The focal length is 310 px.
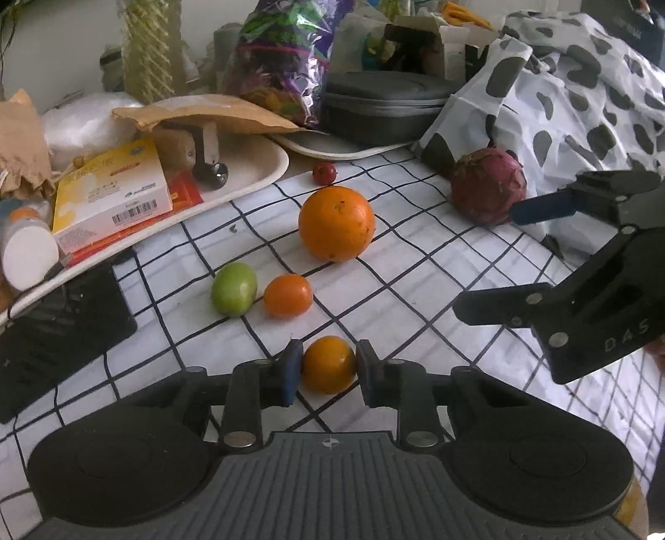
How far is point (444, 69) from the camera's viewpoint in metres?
0.396

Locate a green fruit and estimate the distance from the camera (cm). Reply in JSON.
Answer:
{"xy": [234, 289], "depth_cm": 17.4}

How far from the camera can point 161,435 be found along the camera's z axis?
2.16 inches

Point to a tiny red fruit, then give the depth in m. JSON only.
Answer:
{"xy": [323, 173], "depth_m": 0.280}

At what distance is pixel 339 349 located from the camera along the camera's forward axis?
152 mm

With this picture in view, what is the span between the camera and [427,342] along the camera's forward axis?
18.6cm

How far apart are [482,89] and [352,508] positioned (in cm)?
40.2

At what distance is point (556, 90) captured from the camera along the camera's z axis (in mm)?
298

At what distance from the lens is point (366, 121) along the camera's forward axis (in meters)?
0.298

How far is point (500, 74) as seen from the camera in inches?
11.33

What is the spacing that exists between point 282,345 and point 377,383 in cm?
8.2

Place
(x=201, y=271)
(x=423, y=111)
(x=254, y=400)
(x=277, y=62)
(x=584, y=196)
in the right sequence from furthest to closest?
1. (x=423, y=111)
2. (x=277, y=62)
3. (x=201, y=271)
4. (x=584, y=196)
5. (x=254, y=400)

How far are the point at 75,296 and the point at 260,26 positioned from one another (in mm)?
326

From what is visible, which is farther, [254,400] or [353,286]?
[353,286]

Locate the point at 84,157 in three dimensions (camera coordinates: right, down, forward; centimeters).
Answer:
(-24.4, -11.9, 21.8)

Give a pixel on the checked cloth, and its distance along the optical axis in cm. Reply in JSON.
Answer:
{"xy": [416, 291], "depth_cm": 21.2}

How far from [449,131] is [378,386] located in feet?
1.006

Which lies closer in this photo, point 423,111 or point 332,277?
point 332,277

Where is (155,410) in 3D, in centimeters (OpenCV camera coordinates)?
(-4.4, 3.4, 6.4)

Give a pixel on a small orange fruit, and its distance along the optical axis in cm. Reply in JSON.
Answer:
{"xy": [328, 366], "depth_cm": 14.6}

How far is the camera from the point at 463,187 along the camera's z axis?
0.253m
